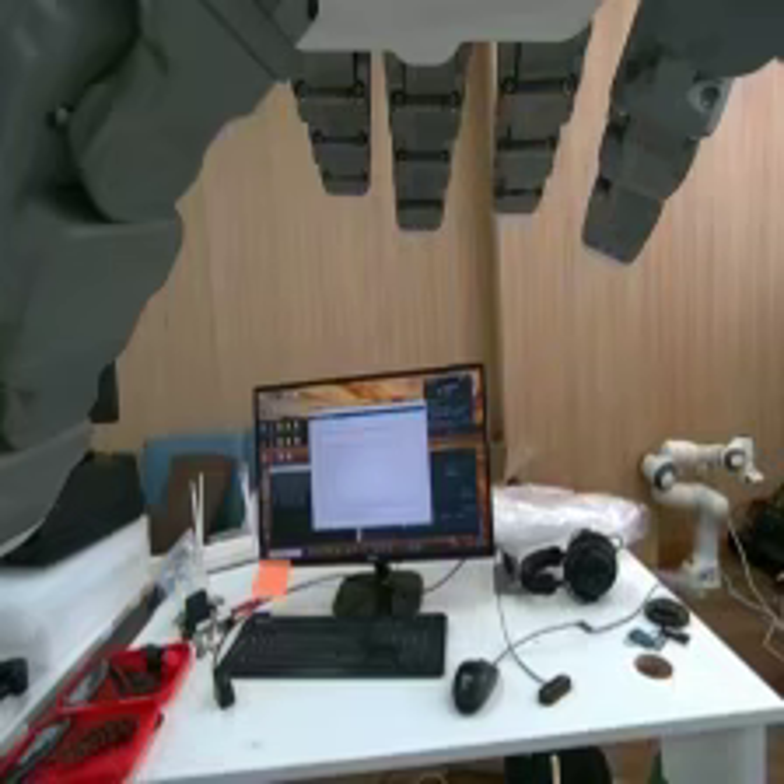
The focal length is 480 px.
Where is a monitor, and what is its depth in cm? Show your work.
Location: (372, 470)
Edge pixels: (261, 482), (488, 471)
Size in the image = √((488 - 261)² + (482 - 471)²) = 227 px
Real size ≈ 52.1 cm
Distance = focal length × real size / size in the image = 480 × 52.1 / 227 = 110.2 cm
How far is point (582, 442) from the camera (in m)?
2.54
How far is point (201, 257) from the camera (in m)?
2.60
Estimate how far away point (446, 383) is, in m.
1.07
